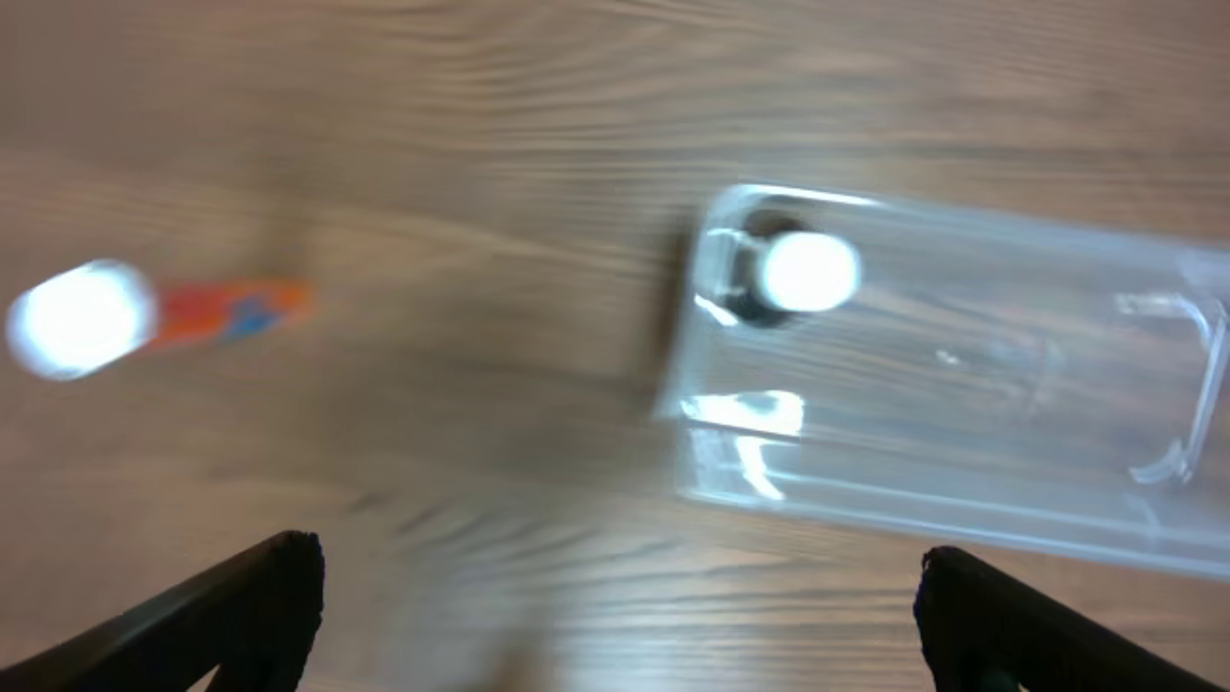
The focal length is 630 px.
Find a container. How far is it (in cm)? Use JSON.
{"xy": [950, 366], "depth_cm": 34.8}
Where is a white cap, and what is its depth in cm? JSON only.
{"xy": [83, 318], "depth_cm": 21.5}
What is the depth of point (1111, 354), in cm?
34.6
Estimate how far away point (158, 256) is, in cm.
34.7
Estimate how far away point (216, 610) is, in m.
0.071
